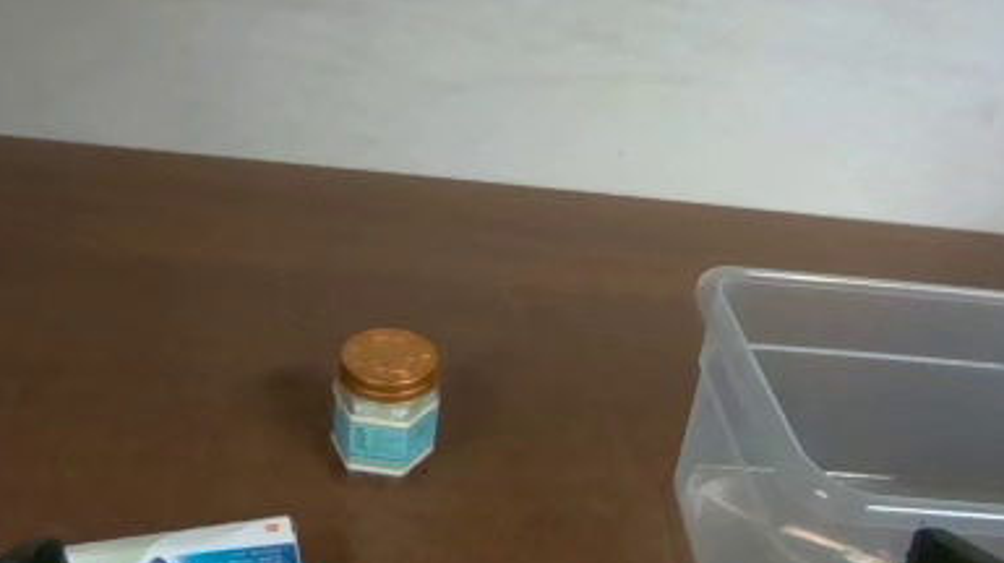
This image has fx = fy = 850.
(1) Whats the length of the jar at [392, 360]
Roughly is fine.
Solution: 6 centimeters
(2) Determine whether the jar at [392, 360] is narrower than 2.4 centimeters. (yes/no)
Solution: No
